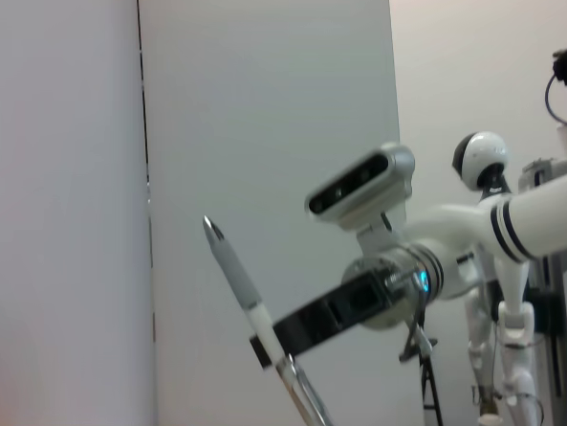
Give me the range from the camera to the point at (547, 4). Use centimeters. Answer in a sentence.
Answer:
From the lens, the point at (547, 4) is about 233.3 centimeters away.
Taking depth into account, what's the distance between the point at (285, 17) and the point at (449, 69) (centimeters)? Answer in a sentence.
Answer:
The distance separating the point at (285, 17) and the point at (449, 69) is roughly 167.1 centimeters.
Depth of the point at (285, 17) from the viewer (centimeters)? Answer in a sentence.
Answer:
The distance between the camera and the point at (285, 17) comes out to 91.2 centimeters.
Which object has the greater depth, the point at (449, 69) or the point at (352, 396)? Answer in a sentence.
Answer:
Comparing the point at (352, 396) and the point at (449, 69), the more distant object is the point at (449, 69).
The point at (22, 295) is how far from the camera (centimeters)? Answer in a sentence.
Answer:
The range from the camera to the point at (22, 295) is 62.6 centimeters.
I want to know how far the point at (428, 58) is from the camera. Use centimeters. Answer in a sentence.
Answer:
The point at (428, 58) appears at a camera distance of 242.8 centimeters.
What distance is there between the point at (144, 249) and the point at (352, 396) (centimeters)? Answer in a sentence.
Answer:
Measured point to point, the point at (144, 249) and the point at (352, 396) are 38.7 centimeters apart.
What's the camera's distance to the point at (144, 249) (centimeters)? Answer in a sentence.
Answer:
The distance between the camera and the point at (144, 249) comes out to 92.0 centimeters.
